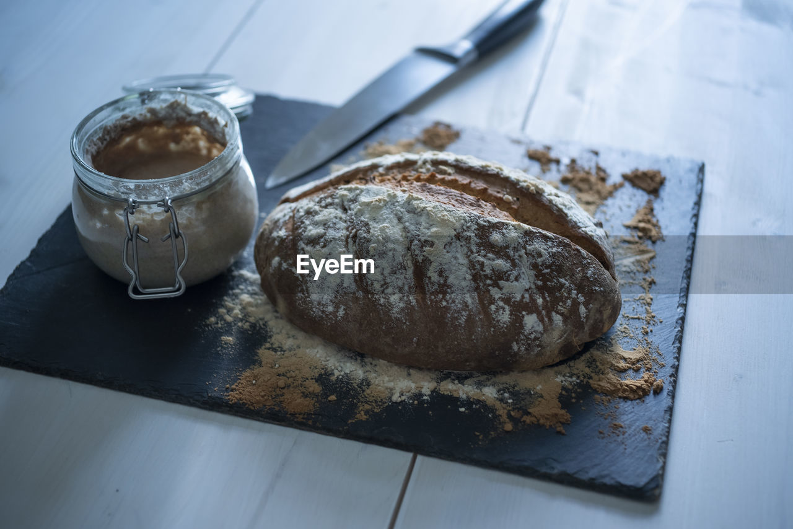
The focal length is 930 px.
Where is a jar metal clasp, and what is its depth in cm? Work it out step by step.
Position in the image: (135, 266)
Edges: (139, 202), (157, 297)
Span in the image = √((157 - 139)² + (297 - 202)²) = 97 px
Physical span ≈ 5.2 cm
Distance from the camera = focal length × physical span / span in the image = 930 × 5.2 / 97 = 49.9 cm
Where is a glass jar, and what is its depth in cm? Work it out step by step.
Position in the image: (168, 206)
Edges: (150, 90), (175, 295)
Span in the image = √((175 - 150)² + (295 - 90)²) = 207 px
Physical span ≈ 11.7 cm
Distance from the camera = focal length × physical span / span in the image = 930 × 11.7 / 207 = 52.6 cm
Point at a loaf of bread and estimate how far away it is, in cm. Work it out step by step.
Position in the image: (442, 263)
Edges: (258, 241), (616, 285)
Span in the image = √((616 - 258)² + (285 - 241)²) = 361 px
Physical span ≈ 19.6 cm
Distance from the camera = focal length × physical span / span in the image = 930 × 19.6 / 361 = 50.5 cm
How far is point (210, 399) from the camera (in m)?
0.51
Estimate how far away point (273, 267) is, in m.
0.53
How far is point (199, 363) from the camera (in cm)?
52.2
